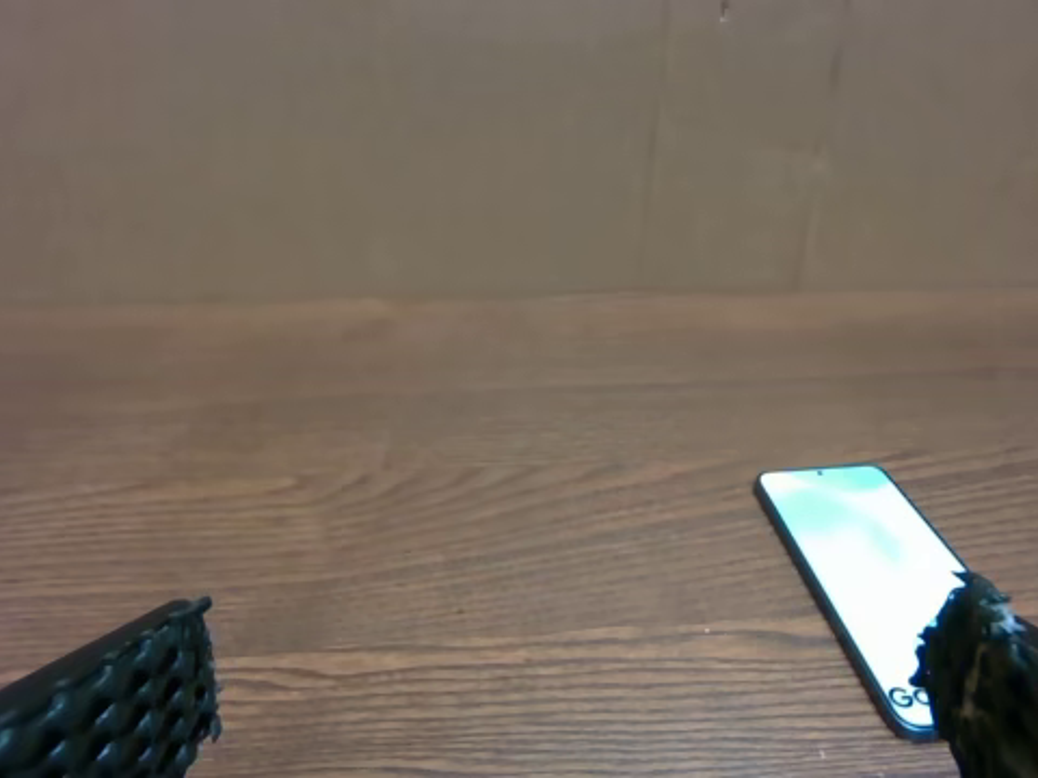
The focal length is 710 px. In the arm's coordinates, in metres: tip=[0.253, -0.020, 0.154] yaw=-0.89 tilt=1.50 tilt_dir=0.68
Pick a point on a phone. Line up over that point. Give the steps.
Phone: at (879, 565)
Where the gripper would land: below the image
Gap right in the image: about 0.161 m
Gap up in the image: about 0.178 m
Image right, in the arm's axes = (cos(yaw), sin(yaw)) = (cos(-0.89), sin(-0.89)) = (0.629, -0.777)
Image up, in the arm's axes = (-sin(yaw), cos(yaw)) = (0.777, 0.629)
Move = gap right * image right + gap up * image up = 0.161 * (0.629, -0.777) + 0.178 * (0.777, 0.629) = (0.240, -0.013) m
New position = tip + move = (0.253, -0.020) + (0.240, -0.013) = (0.493, -0.033) m
Distance to move = sqrt(0.240^2 + (-0.013)^2) = 0.240 m
Already lined up (within 0.02 m)? 0.240 >= 0.02, so no
